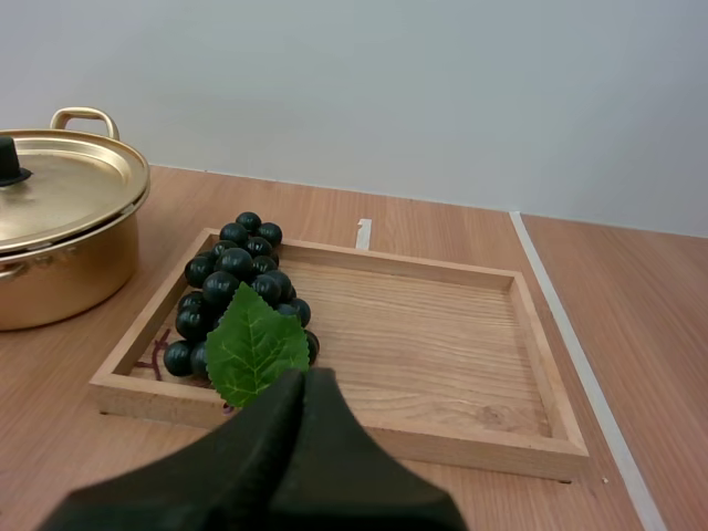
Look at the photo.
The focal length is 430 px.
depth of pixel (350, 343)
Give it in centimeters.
roughly 28.2 cm
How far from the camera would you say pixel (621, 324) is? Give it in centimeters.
roughly 34.0 cm
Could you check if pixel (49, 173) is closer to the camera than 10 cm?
no
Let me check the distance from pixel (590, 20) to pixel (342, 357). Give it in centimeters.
roughly 35.8 cm
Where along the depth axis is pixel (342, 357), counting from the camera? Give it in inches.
roughly 10.7 in
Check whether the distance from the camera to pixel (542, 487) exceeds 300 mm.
no
